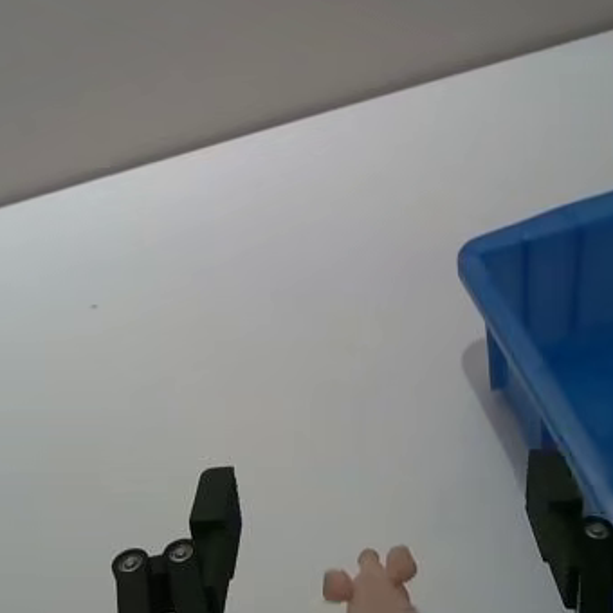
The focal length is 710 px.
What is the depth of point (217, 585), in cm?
15.5
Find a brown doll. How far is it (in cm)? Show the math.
Pixel: (386, 583)
Edge pixels: (325, 596), (404, 587)
Span in the image = √((404 - 325)² + (596 - 587)²) = 80 px
True span ≈ 2.9 cm
Depth = focal length · true span / span in the image = 710 · 2.9 / 80 = 25.7 cm
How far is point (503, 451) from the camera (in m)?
0.30
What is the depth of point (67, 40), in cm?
45.5
